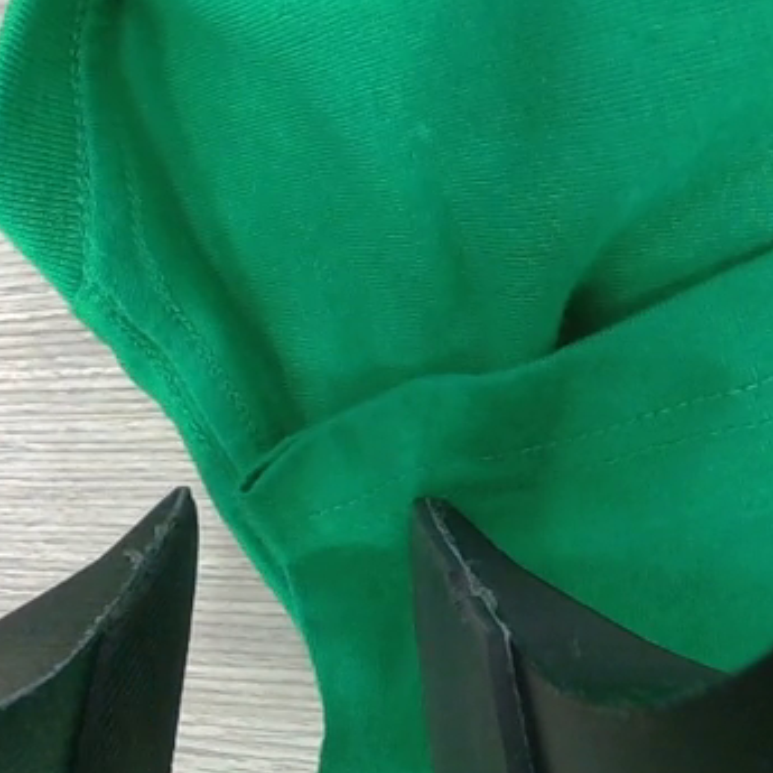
Along where the gripper points, the separation between its tips and the green cloth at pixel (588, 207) is 0.011m.
The lateral correction needed for the green cloth is to the right.
